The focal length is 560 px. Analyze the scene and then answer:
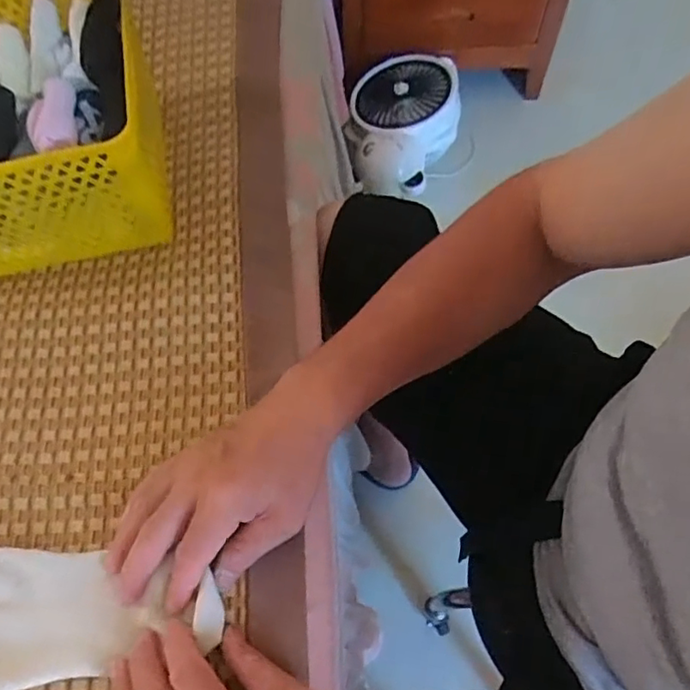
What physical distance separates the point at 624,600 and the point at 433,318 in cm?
22.5

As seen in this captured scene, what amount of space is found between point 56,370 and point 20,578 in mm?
170

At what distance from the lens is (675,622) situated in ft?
0.978

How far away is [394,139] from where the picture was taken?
1.129 metres

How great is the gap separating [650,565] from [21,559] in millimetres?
415

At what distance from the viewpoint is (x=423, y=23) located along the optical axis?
1255 mm

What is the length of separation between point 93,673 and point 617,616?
35.0 centimetres

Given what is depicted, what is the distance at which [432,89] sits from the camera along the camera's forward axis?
44.65 inches

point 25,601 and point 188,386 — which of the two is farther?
point 188,386

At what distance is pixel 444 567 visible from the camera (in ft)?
2.410

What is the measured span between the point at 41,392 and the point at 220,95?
342mm

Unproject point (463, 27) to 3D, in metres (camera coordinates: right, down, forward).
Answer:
(0.226, -0.598, 1.216)

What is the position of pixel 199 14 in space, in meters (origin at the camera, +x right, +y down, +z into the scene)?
(-0.158, -0.344, 0.659)

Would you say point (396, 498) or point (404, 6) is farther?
point (404, 6)

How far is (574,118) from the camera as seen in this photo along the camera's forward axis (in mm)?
1510

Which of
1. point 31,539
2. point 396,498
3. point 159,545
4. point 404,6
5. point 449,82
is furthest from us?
point 404,6

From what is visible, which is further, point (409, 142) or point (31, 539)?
point (409, 142)

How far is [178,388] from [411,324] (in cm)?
19.3

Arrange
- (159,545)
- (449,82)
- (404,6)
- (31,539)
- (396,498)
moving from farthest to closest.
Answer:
(404,6) → (449,82) → (396,498) → (31,539) → (159,545)

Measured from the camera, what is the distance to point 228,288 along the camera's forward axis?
49.4 cm

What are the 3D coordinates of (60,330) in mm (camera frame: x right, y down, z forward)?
(-243, -9, 475)

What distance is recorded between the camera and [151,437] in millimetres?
430

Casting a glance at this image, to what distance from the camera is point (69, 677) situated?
0.339 metres
